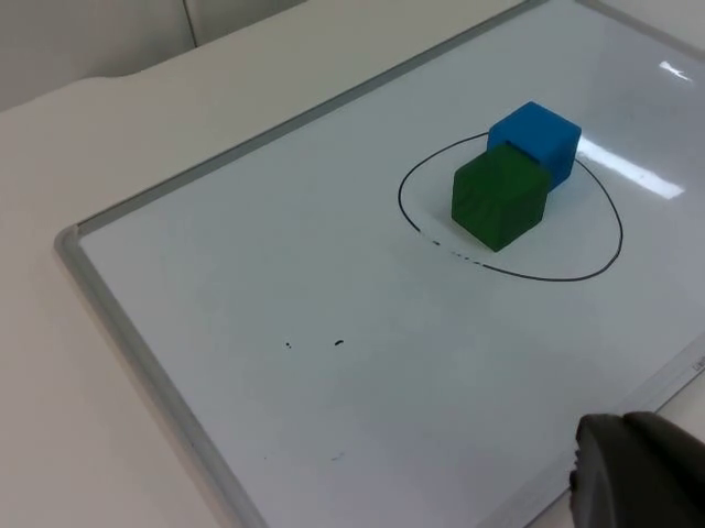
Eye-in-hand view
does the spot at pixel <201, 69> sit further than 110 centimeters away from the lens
no
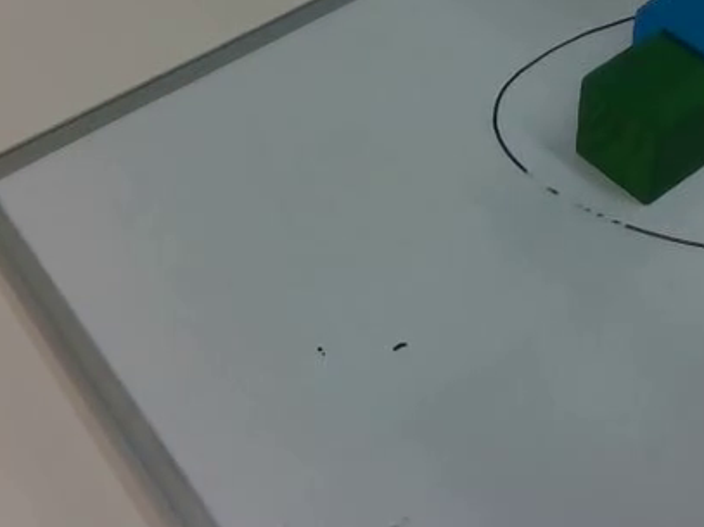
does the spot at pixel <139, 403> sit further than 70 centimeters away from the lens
no
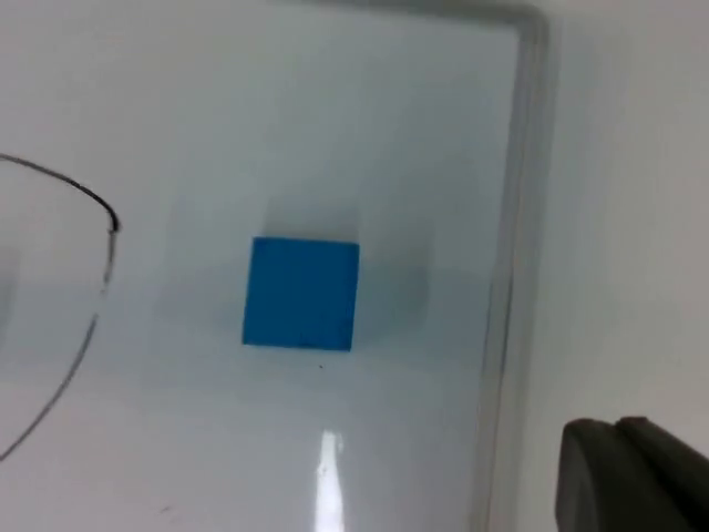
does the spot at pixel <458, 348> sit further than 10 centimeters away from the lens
yes
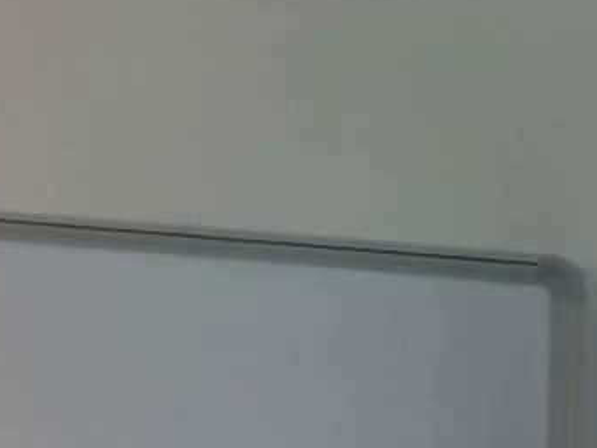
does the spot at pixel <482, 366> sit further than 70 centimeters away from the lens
no
